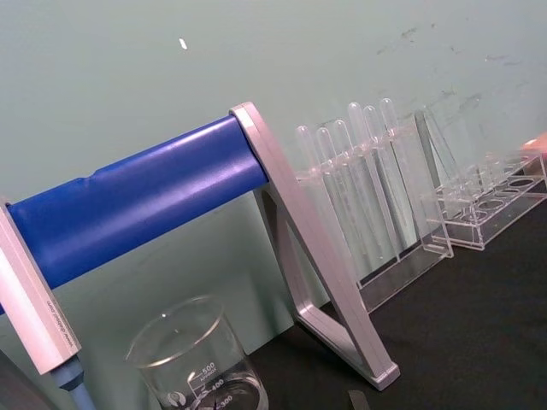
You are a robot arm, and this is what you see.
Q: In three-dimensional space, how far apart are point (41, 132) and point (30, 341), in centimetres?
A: Straight line: 24.8 cm.
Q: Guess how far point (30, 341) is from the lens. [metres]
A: That's 0.211 m.
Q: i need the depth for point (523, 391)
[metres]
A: 0.295 m.
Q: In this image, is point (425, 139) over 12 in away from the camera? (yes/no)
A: yes
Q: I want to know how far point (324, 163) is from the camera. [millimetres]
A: I'd say 478 mm.
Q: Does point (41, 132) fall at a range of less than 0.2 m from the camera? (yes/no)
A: no
